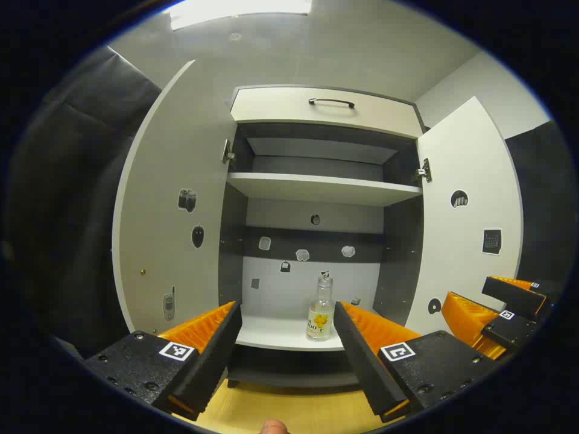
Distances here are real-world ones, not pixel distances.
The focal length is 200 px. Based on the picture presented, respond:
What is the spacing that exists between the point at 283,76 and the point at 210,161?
3.420 feet

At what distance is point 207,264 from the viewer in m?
0.322

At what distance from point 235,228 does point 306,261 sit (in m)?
0.260

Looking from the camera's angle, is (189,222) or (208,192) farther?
(208,192)

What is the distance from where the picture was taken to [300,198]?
593 mm

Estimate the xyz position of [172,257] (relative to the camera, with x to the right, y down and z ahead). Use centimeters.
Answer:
(-15.4, 6.0, 21.4)

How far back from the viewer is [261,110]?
399mm

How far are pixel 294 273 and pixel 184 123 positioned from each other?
0.564 m

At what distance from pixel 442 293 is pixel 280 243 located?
49.8cm

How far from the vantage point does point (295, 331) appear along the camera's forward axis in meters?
0.442

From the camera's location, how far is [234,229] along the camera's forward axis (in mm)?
526

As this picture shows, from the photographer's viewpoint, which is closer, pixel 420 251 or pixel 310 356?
pixel 420 251

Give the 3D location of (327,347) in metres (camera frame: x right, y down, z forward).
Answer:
(0.090, 0.352, 0.354)

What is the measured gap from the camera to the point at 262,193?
56.0 centimetres

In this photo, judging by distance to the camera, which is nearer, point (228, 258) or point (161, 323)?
point (161, 323)

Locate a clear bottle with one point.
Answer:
[321,310]

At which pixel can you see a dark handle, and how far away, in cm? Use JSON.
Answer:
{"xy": [333, 100], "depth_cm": 38.8}

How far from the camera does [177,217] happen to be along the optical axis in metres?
0.227

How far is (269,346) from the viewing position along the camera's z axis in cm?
35.9
